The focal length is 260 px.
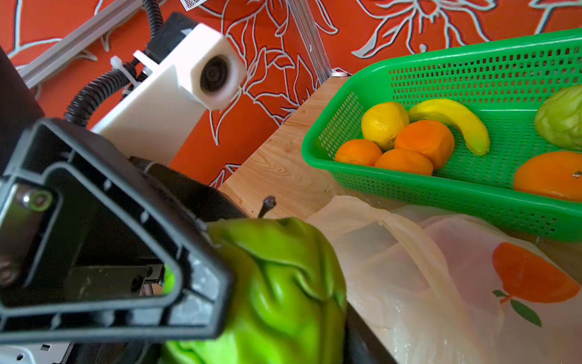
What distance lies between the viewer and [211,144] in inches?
26.63

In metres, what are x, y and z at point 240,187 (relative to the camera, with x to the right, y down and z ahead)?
(-0.128, 0.010, 0.631)

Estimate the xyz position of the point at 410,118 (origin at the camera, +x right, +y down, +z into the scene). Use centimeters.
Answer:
(21.2, -11.0, 50.1)

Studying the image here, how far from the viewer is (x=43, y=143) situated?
6.9cm

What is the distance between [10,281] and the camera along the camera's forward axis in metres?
0.067

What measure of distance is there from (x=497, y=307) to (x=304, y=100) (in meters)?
0.705

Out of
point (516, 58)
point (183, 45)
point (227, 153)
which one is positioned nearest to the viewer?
point (183, 45)

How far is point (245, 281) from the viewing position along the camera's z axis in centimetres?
6.9

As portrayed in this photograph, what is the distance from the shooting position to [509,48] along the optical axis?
15.79 inches

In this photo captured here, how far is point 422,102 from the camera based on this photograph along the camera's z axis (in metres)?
0.517

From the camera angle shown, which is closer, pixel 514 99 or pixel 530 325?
pixel 530 325

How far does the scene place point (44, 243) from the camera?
0.071 meters

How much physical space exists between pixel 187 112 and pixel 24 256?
0.088 metres

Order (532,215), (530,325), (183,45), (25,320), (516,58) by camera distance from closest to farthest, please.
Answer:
(25,320)
(183,45)
(530,325)
(532,215)
(516,58)

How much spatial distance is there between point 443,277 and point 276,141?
537 millimetres

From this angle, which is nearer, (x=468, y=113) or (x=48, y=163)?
(x=48, y=163)

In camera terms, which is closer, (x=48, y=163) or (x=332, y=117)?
(x=48, y=163)

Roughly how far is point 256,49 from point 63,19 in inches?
16.72

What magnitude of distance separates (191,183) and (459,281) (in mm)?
217

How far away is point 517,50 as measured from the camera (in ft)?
1.299

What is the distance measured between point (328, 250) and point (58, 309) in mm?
77

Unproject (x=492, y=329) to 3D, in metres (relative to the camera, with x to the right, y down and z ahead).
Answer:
(0.145, 0.101, 0.221)

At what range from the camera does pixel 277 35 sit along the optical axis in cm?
70.7
